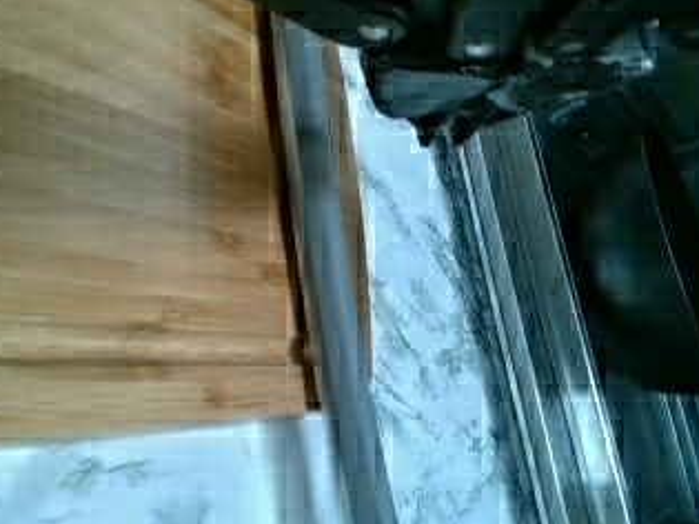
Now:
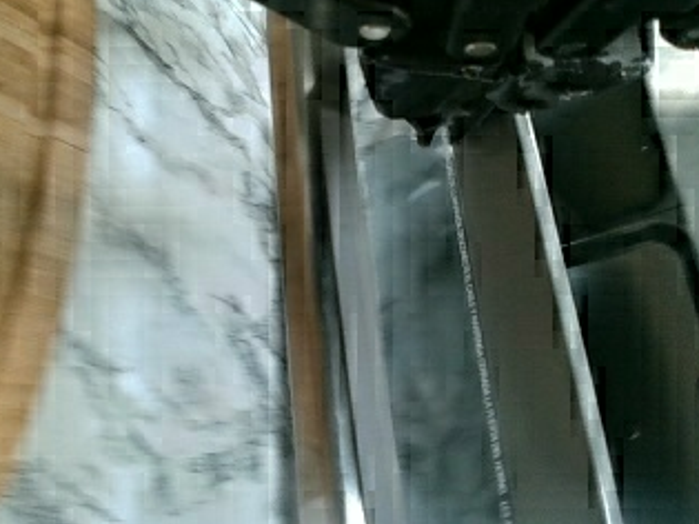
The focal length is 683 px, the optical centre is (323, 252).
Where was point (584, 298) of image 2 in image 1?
[692, 195]
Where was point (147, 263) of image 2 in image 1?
[376, 193]
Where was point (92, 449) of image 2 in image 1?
[379, 348]
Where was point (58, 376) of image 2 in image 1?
hidden
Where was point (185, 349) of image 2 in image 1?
[412, 265]
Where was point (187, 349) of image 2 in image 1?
[413, 265]
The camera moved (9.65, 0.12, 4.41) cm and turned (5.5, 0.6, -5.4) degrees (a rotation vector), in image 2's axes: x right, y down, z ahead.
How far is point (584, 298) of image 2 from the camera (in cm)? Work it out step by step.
In image 1: (692, 195)
Lens distortion: small
Corrected for the turn = (692, 195) rotated by (-5.5, -0.6, 5.4) degrees = (683, 295)
Disparity in x = 683 - 584 = 99 px
Pixels from centre = 683 - 323 = 360 px
Depth = (focal length * move right - pixels from centre * move ahead) / disparity = (683 * 9.65 - 360 * 4.41) / 99 = (6590.95 - 1587.6) / 99 = 5003.35 / 99 = 50.5 cm
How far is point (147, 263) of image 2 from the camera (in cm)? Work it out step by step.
In image 1: (376, 193)
Lens distortion: small
Corrected for the turn = (376, 193) rotated by (-5.5, -0.6, 5.4) degrees = (371, 264)
Disparity in x = 371 - 147 = 224 px
Pixels from centre = 371 - 323 = 48 px
Depth = (focal length * move right - pixels from centre * move ahead) / disparity = (683 * 9.65 - 48 * 4.41) / 224 = (6590.95 - 211.68) / 224 = 6379.27 / 224 = 28.5 cm
